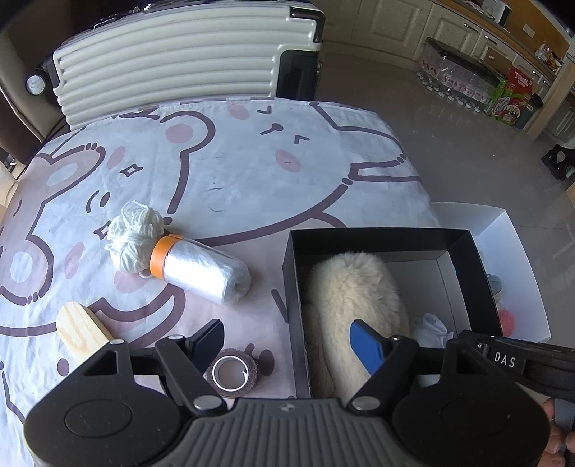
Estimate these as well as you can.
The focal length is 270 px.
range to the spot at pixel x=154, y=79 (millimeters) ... 327
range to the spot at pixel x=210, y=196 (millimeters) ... 302
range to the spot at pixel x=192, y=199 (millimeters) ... 298
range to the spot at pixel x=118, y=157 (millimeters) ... 324
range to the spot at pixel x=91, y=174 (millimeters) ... 307
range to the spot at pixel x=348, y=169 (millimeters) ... 347
